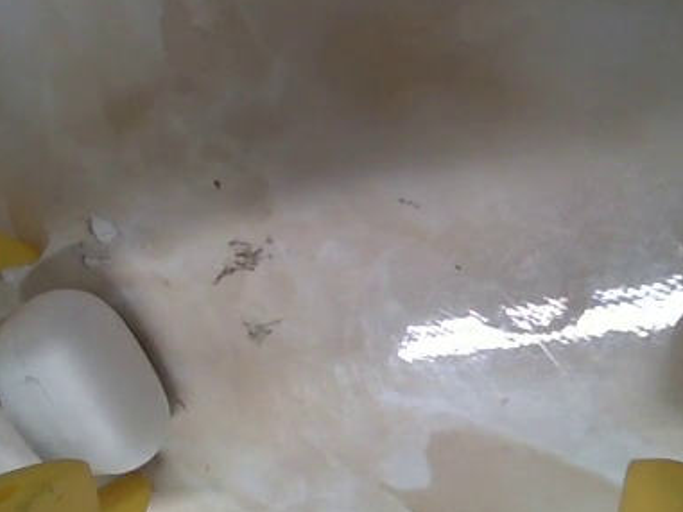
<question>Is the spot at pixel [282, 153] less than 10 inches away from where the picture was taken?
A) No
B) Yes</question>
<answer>B</answer>
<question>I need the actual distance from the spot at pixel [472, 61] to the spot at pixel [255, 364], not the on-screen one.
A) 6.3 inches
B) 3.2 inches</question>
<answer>B</answer>
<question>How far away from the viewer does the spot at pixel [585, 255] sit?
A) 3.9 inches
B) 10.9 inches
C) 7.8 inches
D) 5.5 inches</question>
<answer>A</answer>
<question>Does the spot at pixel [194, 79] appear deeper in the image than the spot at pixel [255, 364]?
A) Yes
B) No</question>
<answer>B</answer>
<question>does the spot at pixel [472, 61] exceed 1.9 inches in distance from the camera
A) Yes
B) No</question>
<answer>A</answer>
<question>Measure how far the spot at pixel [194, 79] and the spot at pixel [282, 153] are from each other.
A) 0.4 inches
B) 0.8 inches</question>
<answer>B</answer>
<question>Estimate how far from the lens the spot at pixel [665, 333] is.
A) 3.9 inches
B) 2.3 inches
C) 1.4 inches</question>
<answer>A</answer>
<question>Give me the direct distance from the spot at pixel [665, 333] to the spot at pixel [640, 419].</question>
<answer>0.6 inches</answer>
